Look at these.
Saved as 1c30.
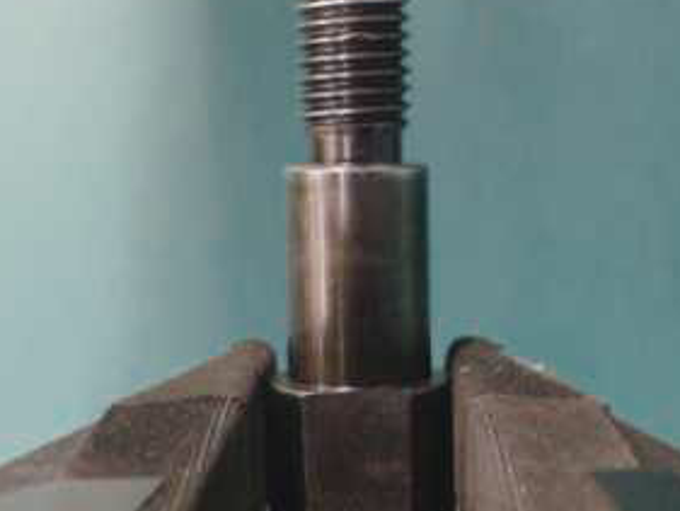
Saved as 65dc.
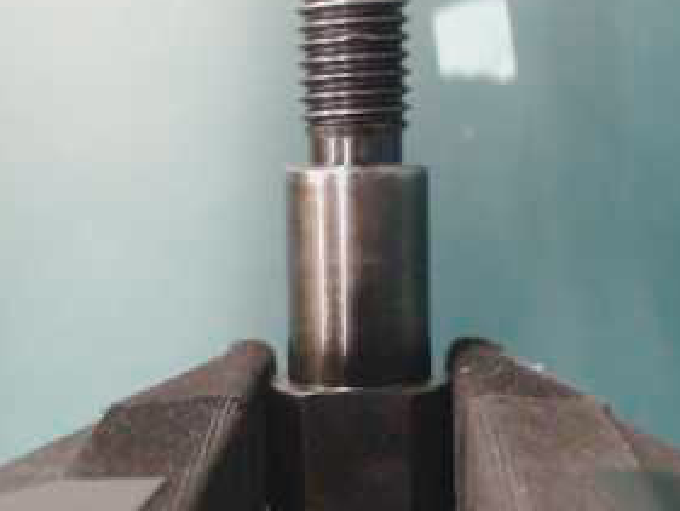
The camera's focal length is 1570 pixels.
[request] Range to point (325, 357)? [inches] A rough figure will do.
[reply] 6
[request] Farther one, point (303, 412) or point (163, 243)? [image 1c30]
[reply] point (163, 243)
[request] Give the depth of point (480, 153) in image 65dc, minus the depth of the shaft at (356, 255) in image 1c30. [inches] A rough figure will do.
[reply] 2
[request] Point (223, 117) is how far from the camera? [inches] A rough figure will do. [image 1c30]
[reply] 8
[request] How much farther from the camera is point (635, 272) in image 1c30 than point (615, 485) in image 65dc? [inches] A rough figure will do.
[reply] 3
